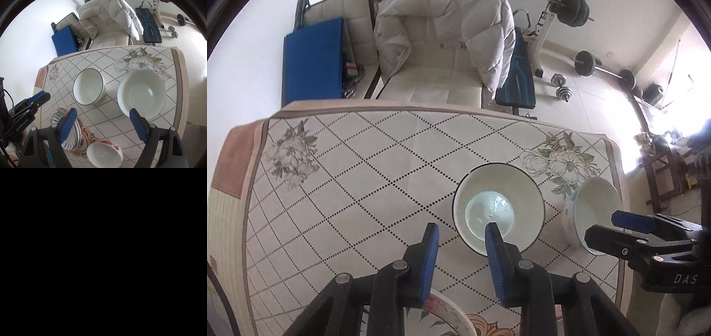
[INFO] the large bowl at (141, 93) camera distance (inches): 7.3
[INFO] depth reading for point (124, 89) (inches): 6.8
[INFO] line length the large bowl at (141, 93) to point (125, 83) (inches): 2.2
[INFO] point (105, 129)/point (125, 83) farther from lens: point (105, 129)
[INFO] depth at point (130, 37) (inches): 23.0
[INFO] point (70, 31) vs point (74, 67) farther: point (70, 31)
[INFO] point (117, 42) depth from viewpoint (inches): 24.2
